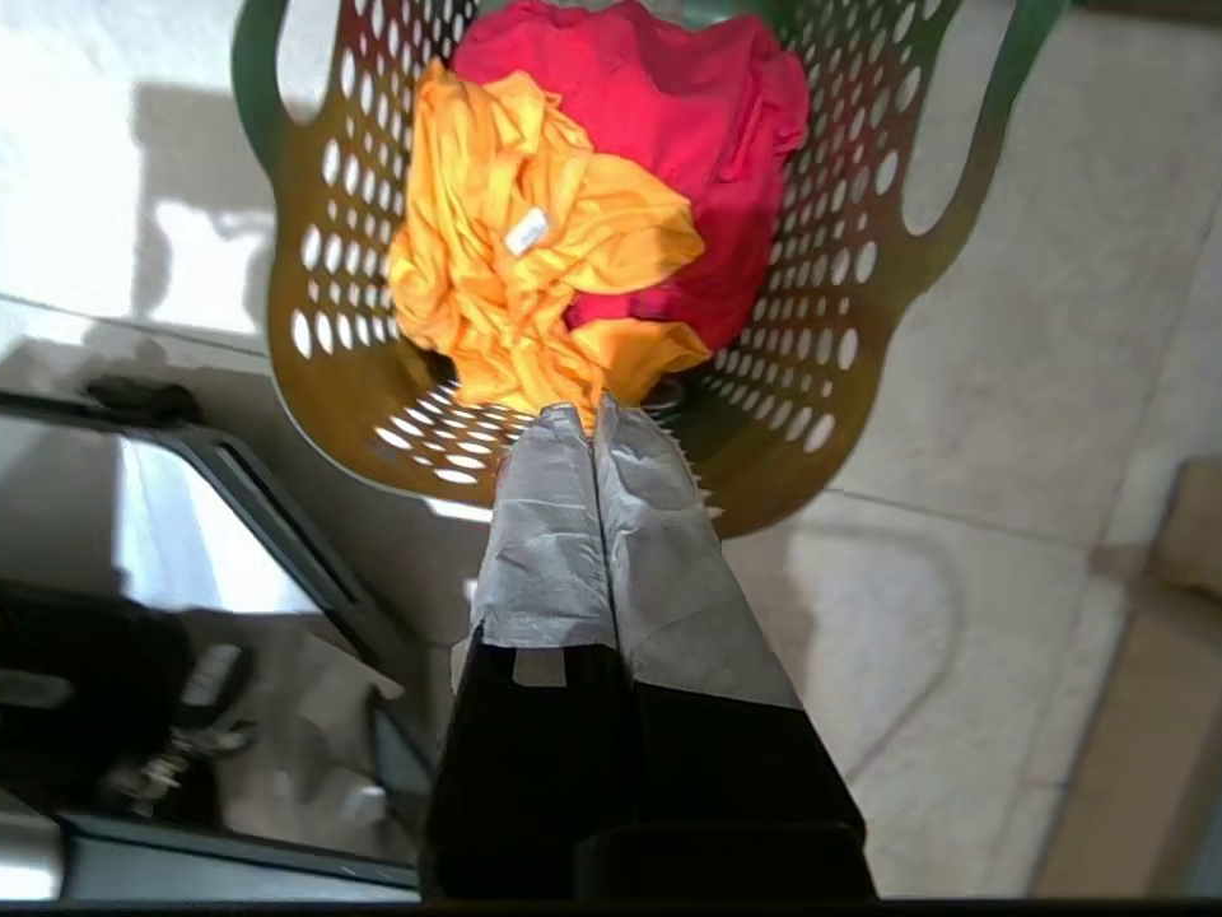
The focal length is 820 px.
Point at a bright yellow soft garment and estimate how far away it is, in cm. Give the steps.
Pixel: (509, 170)
Edges: (404, 223), (675, 270)
Size in pixels = sqrt((675 - 404)**2 + (270 - 223)**2) = 275 px
True size ~ 16.2 cm
Depth = focal length * true size / size in pixels = 820 * 16.2 / 275 = 48.3 cm
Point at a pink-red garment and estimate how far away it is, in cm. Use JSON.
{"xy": [685, 99], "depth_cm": 47.1}
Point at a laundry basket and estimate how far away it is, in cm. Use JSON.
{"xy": [769, 418], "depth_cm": 45.7}
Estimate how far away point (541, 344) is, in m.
0.542
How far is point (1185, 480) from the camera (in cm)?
61.4
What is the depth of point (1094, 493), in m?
0.621
